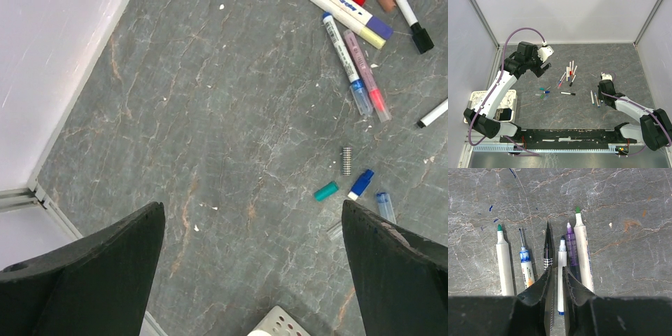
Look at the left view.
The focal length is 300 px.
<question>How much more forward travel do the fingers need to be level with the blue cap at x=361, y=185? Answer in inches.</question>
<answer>5.3</answer>
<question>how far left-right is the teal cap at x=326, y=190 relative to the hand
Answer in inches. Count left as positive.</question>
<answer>-3.6</answer>
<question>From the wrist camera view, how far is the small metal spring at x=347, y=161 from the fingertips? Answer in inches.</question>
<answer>10.0</answer>
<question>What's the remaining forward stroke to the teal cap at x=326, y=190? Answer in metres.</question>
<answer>0.141</answer>
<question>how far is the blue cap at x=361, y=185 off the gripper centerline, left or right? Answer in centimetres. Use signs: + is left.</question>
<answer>-13.0</answer>
